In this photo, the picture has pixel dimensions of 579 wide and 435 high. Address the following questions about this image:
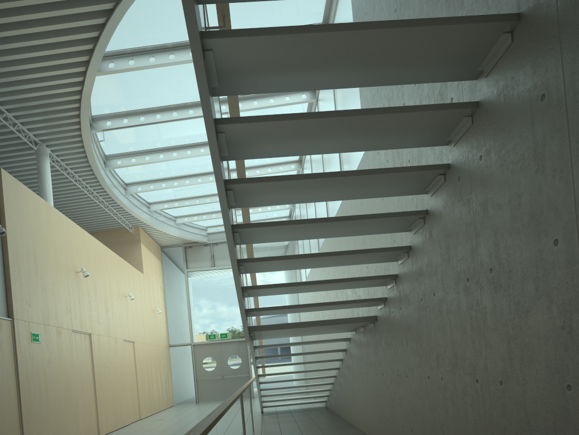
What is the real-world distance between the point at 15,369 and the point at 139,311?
23.2 feet

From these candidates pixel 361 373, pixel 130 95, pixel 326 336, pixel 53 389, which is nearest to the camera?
pixel 361 373

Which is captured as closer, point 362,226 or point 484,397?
point 484,397

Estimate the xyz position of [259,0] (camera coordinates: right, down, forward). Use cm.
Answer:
(-14, -95, 264)

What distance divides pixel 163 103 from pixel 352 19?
165 inches

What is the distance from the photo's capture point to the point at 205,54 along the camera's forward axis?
2675mm

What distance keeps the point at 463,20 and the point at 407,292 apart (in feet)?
7.80

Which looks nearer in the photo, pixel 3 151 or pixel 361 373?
pixel 361 373

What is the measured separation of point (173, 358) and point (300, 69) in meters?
15.4

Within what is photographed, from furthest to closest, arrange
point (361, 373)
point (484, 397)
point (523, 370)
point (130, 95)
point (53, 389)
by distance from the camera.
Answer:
point (130, 95), point (53, 389), point (361, 373), point (484, 397), point (523, 370)

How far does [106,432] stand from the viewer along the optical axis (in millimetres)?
9079

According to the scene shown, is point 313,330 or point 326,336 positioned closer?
point 313,330

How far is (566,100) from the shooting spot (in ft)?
7.45

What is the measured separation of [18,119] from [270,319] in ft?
35.4

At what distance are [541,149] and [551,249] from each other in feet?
1.53

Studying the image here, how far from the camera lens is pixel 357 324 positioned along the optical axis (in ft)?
19.4

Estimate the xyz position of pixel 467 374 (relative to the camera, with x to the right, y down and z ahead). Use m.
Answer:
(1.20, 1.02, 3.13)

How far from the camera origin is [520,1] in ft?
8.85

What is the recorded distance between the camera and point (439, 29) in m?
2.68

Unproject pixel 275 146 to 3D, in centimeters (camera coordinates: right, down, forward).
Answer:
(-9, -42, 332)

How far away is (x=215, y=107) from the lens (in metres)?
3.67

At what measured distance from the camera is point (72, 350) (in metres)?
8.21

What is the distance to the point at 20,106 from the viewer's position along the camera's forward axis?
8.00 meters
